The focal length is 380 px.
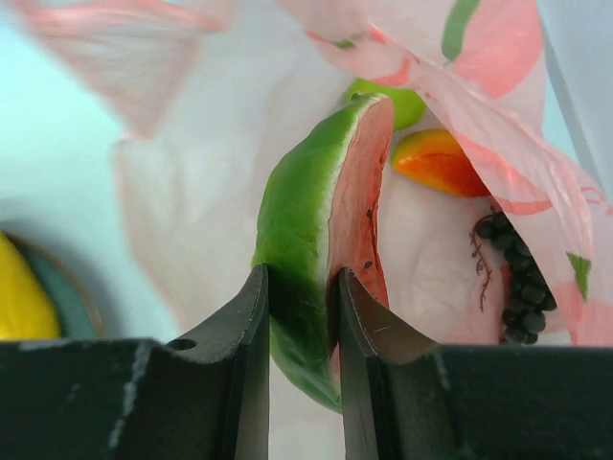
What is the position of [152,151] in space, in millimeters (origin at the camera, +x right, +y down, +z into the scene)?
(-138, -70, 325)

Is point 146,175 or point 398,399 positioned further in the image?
point 146,175

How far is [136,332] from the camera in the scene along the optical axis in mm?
300

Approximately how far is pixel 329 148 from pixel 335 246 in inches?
1.40

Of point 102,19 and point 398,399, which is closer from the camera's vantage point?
point 398,399

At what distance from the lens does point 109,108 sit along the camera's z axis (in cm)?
32.4

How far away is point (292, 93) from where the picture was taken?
35.7 cm

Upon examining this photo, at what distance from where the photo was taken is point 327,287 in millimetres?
126

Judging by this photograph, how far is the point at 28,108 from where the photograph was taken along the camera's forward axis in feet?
1.02

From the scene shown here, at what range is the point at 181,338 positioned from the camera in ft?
0.26

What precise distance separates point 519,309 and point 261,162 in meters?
0.27

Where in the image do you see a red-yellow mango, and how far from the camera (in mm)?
[436, 161], 347 mm

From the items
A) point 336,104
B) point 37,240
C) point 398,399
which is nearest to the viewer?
point 398,399

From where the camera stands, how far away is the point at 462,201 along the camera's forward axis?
0.37 m

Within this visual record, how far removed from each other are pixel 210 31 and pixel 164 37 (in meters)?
0.04

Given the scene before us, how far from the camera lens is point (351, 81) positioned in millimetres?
370

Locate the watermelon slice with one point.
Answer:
(321, 220)

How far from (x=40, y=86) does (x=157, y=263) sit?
7.15 inches

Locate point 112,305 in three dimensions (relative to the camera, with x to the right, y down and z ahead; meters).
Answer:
(-0.159, 0.058, 0.299)

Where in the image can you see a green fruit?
(402, 103)
